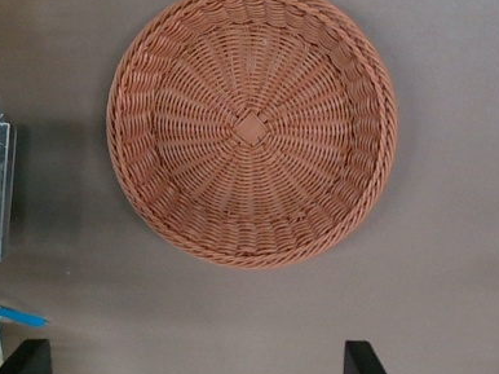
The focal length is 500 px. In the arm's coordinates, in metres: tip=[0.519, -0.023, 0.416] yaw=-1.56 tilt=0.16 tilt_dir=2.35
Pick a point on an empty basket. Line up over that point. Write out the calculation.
Empty basket: pixel (254, 123)
Where the gripper would land: (266, 136)
Error right in the picture ≈ -0.013 m
Error up in the picture ≈ 0.015 m
Picture right, in the arm's axes = (cos(yaw), sin(yaw)) = (cos(-1.56), sin(-1.56)) = (0.011, -1.000)
Picture up, in the arm's axes = (-sin(yaw), cos(yaw)) = (1.000, 0.011)
Move = error right × picture right + error up × picture up = -0.013 × (0.011, -1.000) + 0.015 × (1.000, 0.011) = (0.015, 0.013) m
Target = tip + move = (0.519, -0.023) + (0.015, 0.013) = (0.534, -0.010) m
Distance to move = √(0.015² + 0.013²) = 0.01985 m
Lined up before moving (within 0.02 m)? 0.01985 < 0.02, so yes
